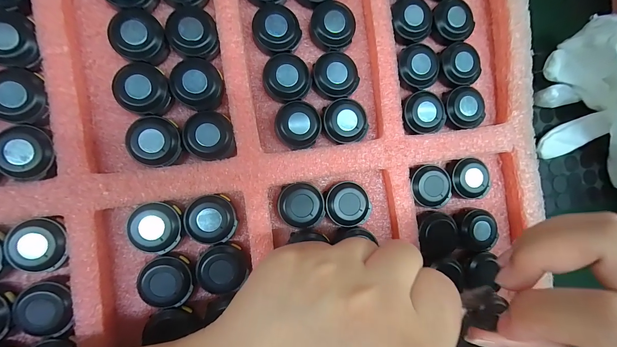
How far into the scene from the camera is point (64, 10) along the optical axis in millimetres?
146

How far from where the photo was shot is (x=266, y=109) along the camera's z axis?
0.572 ft

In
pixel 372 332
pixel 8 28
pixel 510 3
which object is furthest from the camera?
pixel 510 3

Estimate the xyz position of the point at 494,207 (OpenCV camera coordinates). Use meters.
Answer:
(0.140, 0.026, 0.201)

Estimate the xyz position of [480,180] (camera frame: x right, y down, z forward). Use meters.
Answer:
(0.120, 0.005, 0.187)

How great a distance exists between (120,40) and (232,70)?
0.063 meters

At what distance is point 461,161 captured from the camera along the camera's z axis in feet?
0.615

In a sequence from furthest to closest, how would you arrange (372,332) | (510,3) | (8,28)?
1. (510,3)
2. (8,28)
3. (372,332)

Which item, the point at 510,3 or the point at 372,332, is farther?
the point at 510,3

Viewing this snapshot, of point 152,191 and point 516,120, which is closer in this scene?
point 152,191

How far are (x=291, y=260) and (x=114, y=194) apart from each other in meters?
0.111

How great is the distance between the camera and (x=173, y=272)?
15.3 cm

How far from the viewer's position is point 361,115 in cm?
17.4

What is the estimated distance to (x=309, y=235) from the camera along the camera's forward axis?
17.6 centimetres

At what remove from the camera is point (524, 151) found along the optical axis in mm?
191

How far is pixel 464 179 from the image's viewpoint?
0.606 feet

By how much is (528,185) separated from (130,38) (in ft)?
0.904

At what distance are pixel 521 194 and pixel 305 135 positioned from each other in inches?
6.40

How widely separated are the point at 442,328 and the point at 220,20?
0.189 m

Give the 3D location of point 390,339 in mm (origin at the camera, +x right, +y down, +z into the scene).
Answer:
(27, 54, 87)

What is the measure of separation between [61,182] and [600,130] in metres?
0.377

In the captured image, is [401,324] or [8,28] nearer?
[401,324]

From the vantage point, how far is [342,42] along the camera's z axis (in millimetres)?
174
